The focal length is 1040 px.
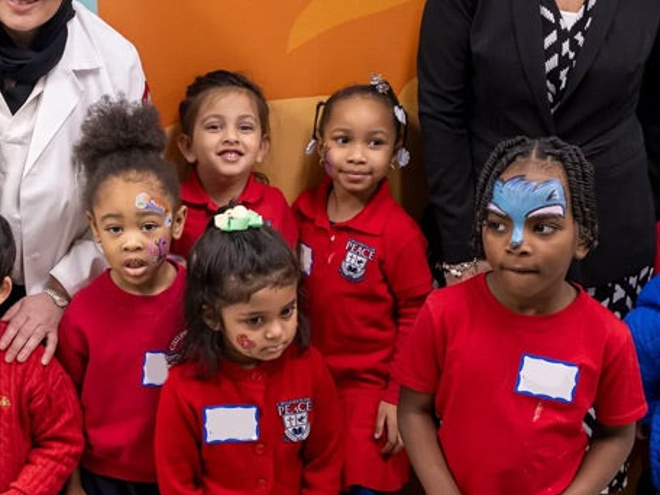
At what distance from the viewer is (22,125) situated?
7.57ft

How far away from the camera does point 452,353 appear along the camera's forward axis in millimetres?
2124

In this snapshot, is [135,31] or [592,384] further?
[135,31]

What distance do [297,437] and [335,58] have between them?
103cm

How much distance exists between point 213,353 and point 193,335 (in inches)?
2.5

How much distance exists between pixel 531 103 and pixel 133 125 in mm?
897

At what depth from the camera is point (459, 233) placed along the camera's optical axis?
2.45m

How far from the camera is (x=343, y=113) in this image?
249 cm

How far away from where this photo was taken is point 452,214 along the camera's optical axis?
2.45 m

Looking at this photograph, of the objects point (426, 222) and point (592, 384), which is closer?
point (592, 384)

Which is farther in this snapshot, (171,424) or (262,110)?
(262,110)

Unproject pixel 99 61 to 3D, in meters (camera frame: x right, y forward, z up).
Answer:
(-0.54, 2.37, 0.43)

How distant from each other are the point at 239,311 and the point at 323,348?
0.51 m

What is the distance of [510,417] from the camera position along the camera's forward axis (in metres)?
2.11

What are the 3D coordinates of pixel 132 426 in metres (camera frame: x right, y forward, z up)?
(-0.44, 2.31, -0.40)

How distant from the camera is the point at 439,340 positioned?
7.03 feet

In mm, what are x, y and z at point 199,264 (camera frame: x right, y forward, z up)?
(-268, 2109, -33)

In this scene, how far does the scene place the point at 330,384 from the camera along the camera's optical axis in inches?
88.7

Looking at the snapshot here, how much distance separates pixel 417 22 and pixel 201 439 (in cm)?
123

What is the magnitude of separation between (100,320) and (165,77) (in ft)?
2.40

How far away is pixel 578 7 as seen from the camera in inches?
93.8
